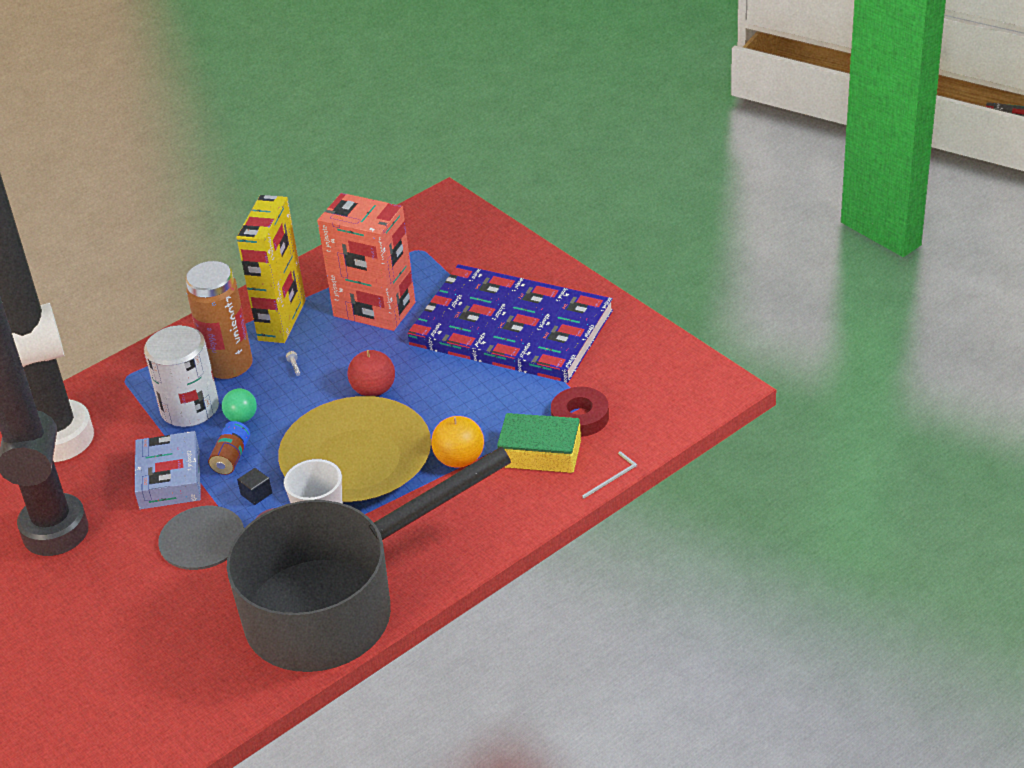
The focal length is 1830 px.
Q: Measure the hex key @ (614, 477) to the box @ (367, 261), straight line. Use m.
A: 0.44 meters
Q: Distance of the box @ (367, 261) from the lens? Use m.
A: 2.34 meters
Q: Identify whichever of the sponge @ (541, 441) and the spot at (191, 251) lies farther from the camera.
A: the spot at (191, 251)
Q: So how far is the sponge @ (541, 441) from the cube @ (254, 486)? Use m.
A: 0.34 meters
